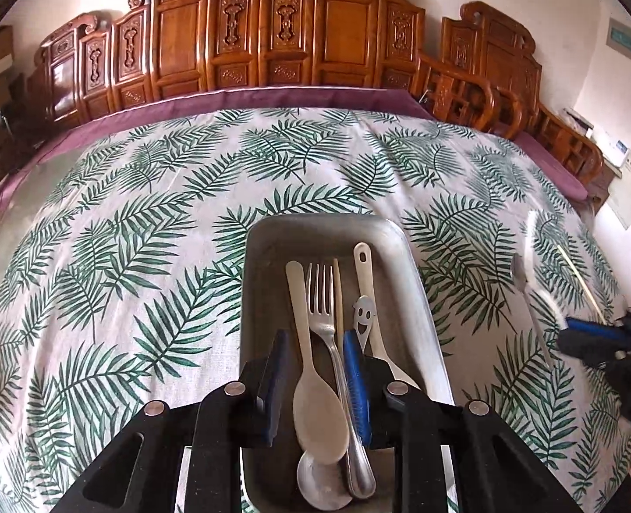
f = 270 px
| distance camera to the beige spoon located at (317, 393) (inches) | 6.2 |
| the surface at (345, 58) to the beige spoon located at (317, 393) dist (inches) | 47.1 |
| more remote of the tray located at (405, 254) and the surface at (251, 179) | surface at (251, 179) |
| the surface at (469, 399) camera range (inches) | 6.8 |
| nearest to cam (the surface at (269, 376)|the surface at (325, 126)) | surface at (269, 376) |
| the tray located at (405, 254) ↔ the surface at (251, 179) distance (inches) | 8.7 |
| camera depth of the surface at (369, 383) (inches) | 3.2 |
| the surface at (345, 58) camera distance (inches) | 35.7 |
